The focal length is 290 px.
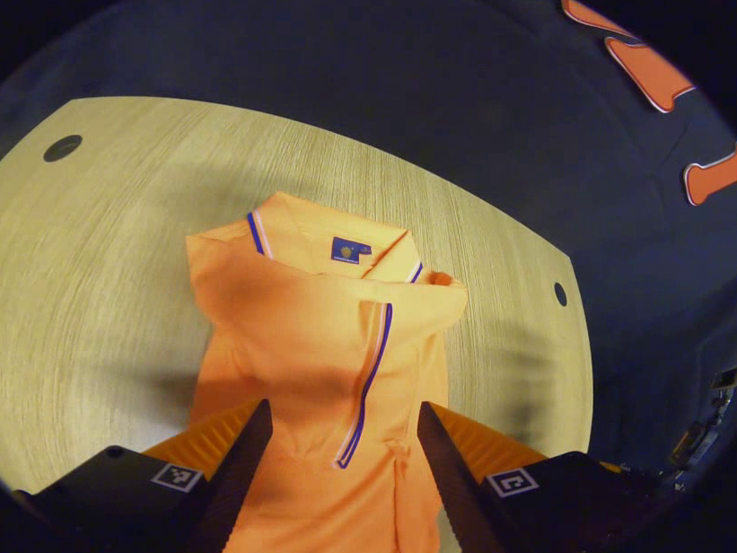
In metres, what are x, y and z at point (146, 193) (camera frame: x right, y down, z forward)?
(-0.204, -0.093, 0.199)

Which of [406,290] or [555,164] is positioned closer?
[406,290]

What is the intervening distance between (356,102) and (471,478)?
1.329ft

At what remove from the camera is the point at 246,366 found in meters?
0.183

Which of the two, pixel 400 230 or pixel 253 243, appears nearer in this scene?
pixel 253 243

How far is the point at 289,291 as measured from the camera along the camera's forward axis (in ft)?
0.685

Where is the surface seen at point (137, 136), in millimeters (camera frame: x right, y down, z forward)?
(-272, -203, 221)

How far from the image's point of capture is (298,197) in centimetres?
27.5

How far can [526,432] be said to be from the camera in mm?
289

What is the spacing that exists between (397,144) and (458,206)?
0.441 ft

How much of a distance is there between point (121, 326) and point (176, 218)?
115 millimetres

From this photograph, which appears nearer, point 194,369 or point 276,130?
point 194,369

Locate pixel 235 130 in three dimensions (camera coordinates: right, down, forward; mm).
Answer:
(-155, -204, 278)

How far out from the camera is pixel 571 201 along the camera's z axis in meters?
0.411

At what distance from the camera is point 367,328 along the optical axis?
0.717 feet

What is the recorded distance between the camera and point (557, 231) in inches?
19.80

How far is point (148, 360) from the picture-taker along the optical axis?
0.153 meters

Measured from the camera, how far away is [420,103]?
298 mm

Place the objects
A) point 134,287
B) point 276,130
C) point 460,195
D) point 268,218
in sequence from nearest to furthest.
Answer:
1. point 134,287
2. point 268,218
3. point 276,130
4. point 460,195

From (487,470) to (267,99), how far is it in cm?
44.1

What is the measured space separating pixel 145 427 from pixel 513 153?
1.798 feet

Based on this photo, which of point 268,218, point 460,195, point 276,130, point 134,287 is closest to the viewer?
point 134,287

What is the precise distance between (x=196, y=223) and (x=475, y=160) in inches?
15.03
